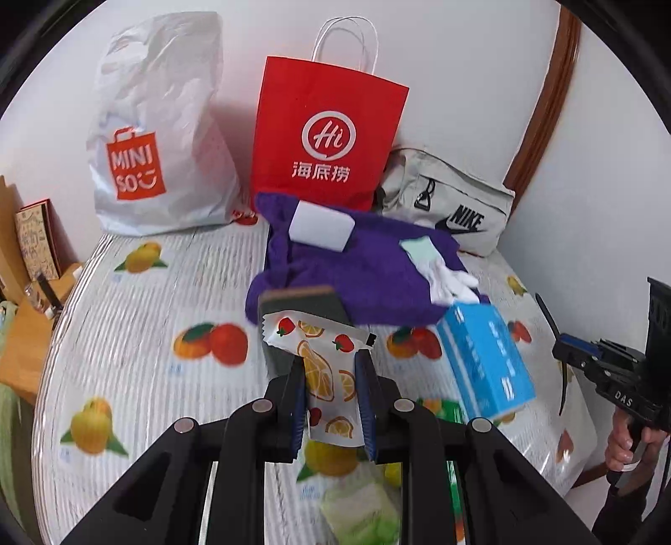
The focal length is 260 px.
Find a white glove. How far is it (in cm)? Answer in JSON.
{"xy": [444, 276], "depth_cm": 37.5}
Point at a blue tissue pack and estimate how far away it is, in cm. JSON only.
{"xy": [482, 360], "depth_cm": 25.2}
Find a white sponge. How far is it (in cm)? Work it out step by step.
Location: (320, 226)
Edge pixels: (292, 219), (350, 235)
Span in pixels = sqrt((350 - 292)^2 + (235 - 219)^2) = 60 px
Real span ≈ 8.6 cm
Distance = focal length * real span / span in pixels = 260 * 8.6 / 60 = 37.3 cm
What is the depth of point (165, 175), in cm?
25.2
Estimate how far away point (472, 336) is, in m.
0.274
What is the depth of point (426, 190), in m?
0.443
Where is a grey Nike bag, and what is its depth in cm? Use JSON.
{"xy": [448, 205], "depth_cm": 44.9}
